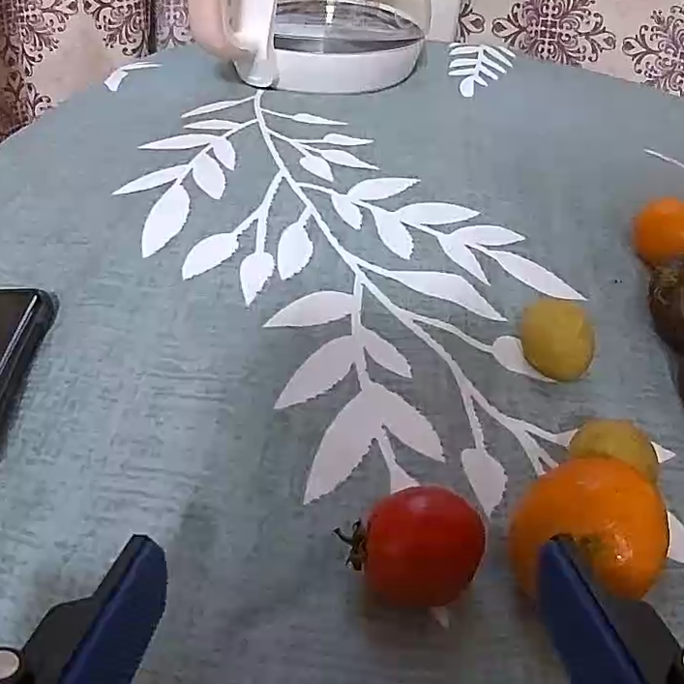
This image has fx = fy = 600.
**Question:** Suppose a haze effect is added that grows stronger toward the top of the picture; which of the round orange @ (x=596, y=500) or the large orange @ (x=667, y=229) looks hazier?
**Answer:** the large orange

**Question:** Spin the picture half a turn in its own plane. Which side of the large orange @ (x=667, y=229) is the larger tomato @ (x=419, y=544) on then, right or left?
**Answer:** right

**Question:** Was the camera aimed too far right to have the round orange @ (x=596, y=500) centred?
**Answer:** no

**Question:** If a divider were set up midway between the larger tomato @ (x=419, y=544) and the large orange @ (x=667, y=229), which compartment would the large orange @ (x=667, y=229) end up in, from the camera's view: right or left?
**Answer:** right

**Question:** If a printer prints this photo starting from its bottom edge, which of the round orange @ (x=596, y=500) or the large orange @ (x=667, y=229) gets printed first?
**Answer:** the round orange

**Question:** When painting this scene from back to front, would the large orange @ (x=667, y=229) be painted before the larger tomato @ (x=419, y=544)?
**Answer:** yes

